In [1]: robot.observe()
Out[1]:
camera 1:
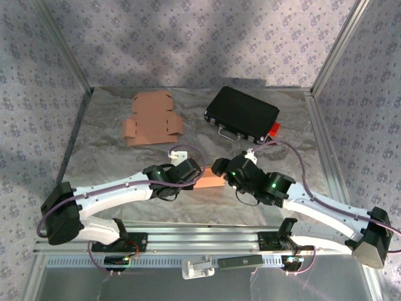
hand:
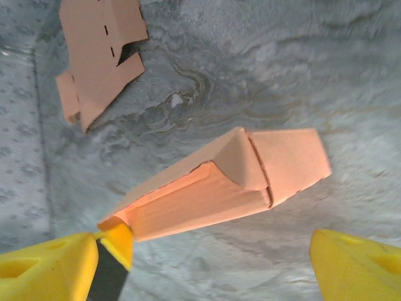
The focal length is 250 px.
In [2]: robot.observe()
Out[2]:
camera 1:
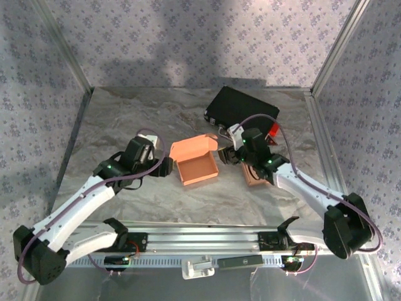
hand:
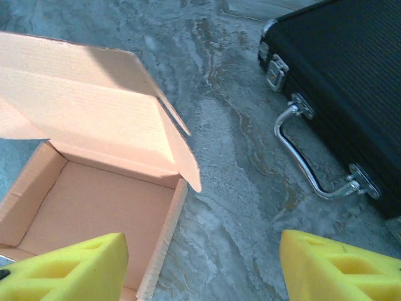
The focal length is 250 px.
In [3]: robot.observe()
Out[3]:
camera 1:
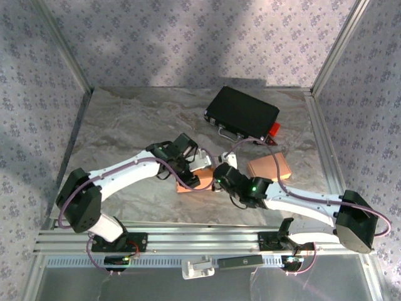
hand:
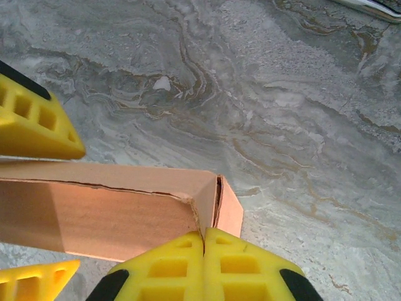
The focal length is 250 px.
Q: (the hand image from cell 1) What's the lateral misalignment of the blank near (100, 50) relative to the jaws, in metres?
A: Left: 0.176 meters
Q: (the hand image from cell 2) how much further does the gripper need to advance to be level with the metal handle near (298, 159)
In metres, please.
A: 0.157 meters
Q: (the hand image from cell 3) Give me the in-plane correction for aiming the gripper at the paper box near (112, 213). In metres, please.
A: Left: 0.039 meters, up: 0.003 meters
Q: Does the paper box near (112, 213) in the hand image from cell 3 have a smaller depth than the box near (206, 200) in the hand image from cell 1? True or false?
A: True
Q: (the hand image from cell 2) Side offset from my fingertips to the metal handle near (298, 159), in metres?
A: Right: 0.100 meters
